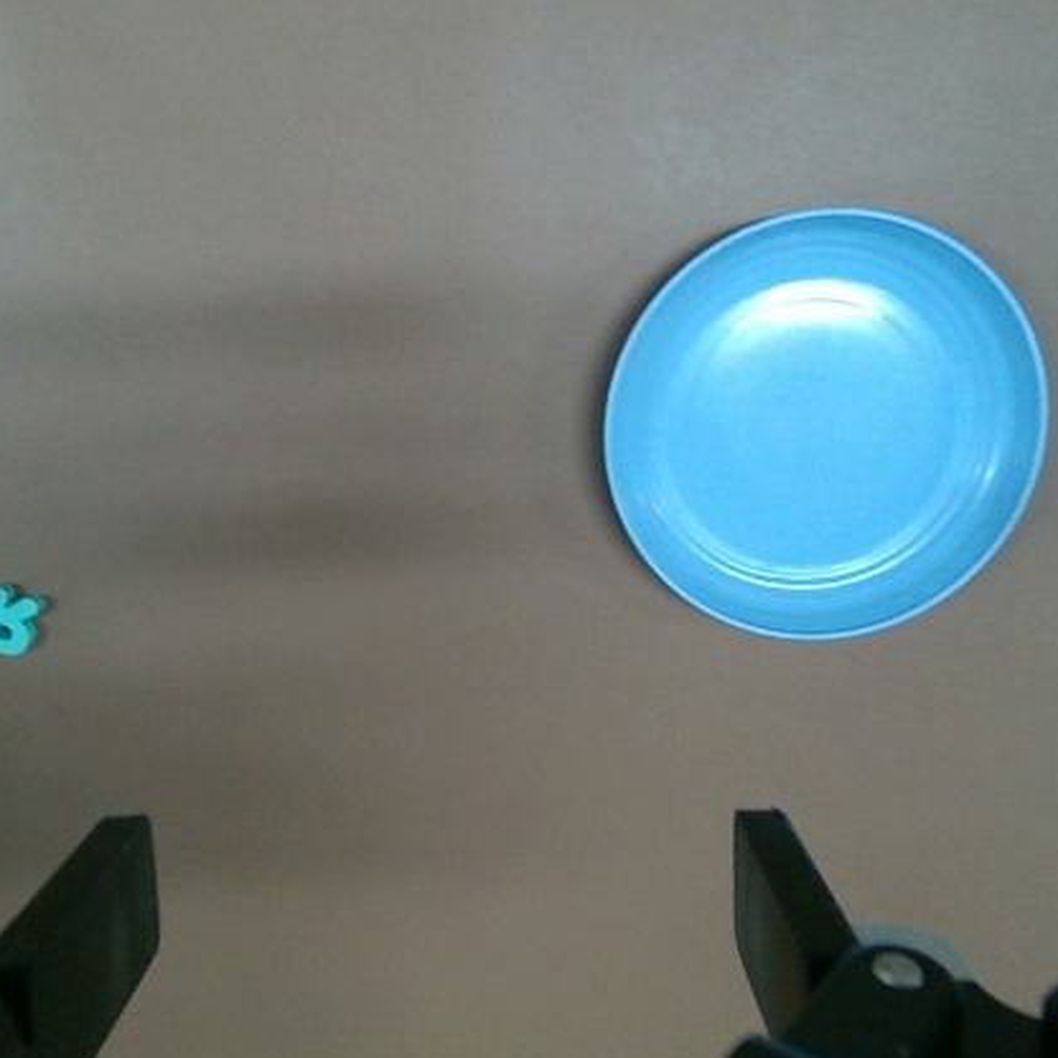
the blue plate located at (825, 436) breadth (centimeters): 19.5
